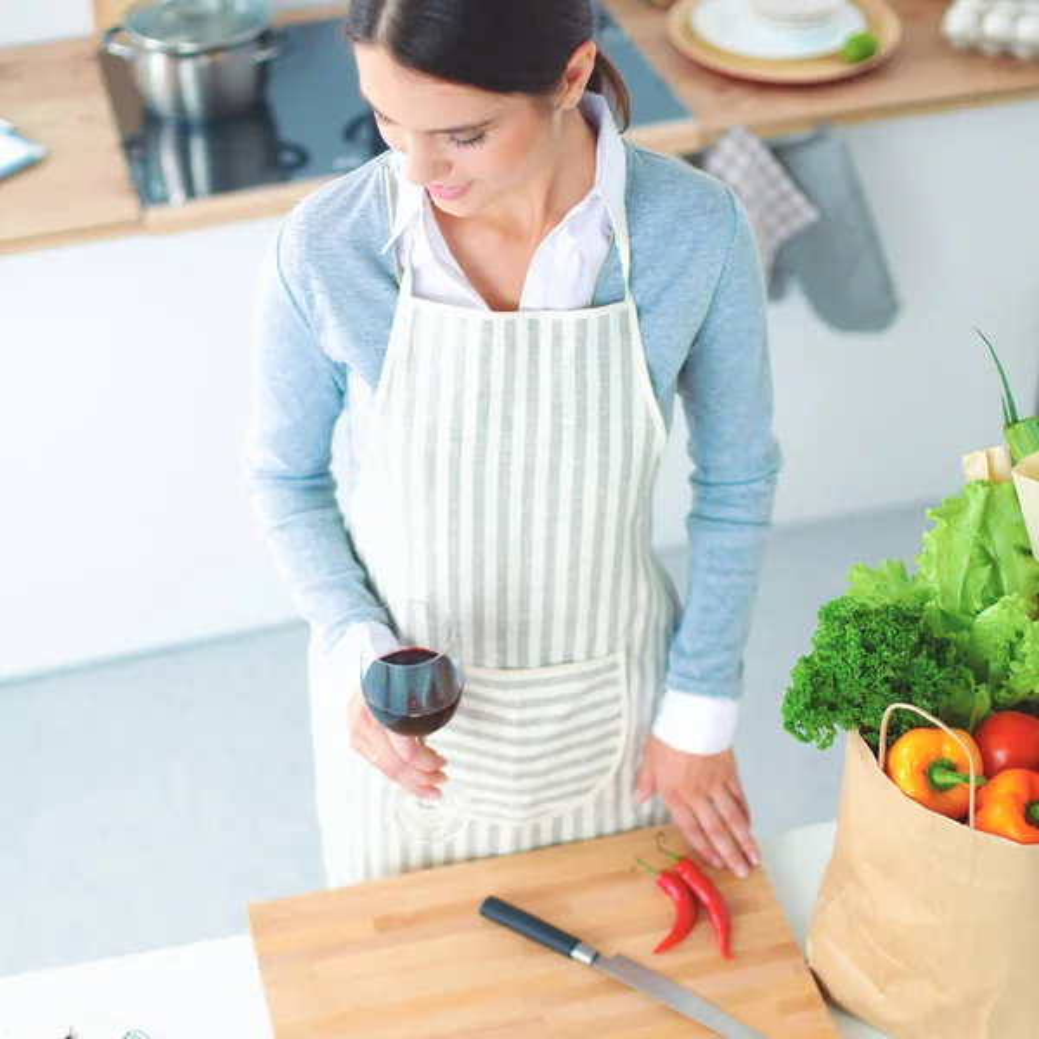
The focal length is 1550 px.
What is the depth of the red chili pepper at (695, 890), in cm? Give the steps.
Edge pixels: (658, 837), (731, 954)
Physical size ≈ 11.4 cm
Size in the image = √((731 - 658)² + (954 - 837)²) = 138 px
Depth = focal length × physical size / size in the image = 1550 × 11.4 / 138 = 128.0 cm
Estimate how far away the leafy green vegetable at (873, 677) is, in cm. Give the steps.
Edge pixels: (783, 696), (972, 696)
Physical size ≈ 12.7 cm
Size in the image = 972 - 783 = 189 px
Depth = focal length × physical size / size in the image = 1550 × 12.7 / 189 = 104.2 cm
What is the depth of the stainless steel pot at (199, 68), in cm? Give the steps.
Edge pixels: (103, 48), (275, 48)
Physical size ≈ 27.0 cm
Size in the image = 275 - 103 = 172 px
Depth = focal length × physical size / size in the image = 1550 × 27.0 / 172 = 243.3 cm
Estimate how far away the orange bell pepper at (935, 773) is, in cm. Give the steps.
Edge pixels: (885, 771), (983, 771)
Physical size ≈ 6.5 cm
Size in the image = 983 - 885 = 98 px
Depth = focal length × physical size / size in the image = 1550 × 6.5 / 98 = 102.8 cm
